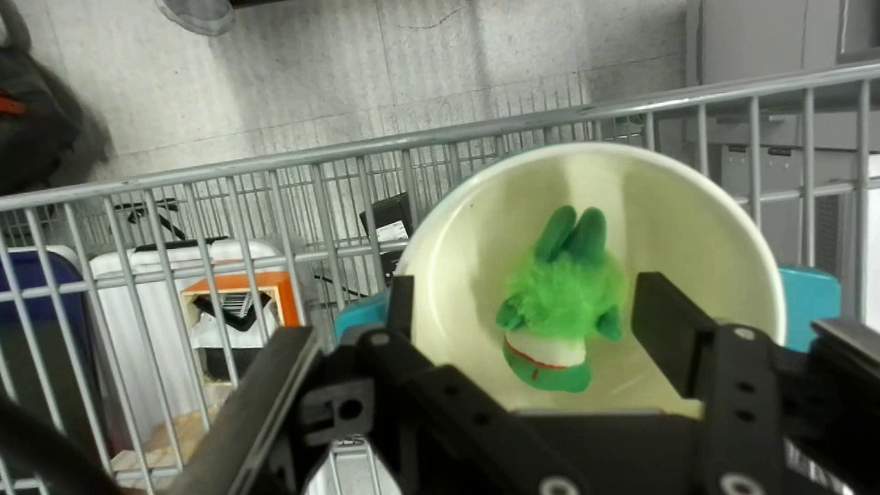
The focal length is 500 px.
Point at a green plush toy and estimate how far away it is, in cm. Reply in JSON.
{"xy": [568, 295], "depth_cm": 18.9}
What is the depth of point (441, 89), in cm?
94.6
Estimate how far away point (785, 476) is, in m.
0.07
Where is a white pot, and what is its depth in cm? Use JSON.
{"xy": [687, 205], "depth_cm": 17.5}
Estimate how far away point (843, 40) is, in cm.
47.6
